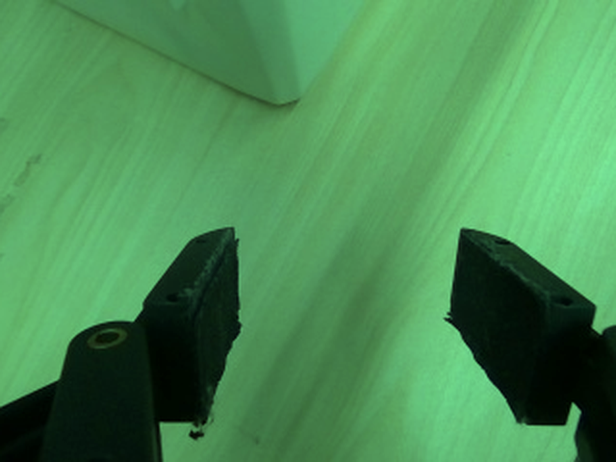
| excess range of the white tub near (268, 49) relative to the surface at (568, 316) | 2.9 inches |
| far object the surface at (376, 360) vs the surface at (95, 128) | The surface at (95, 128) |
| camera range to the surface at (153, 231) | 7.3 inches |
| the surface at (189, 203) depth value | 7.3 inches |
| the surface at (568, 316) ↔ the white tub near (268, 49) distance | 4.8 inches |
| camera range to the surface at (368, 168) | 7.1 inches |
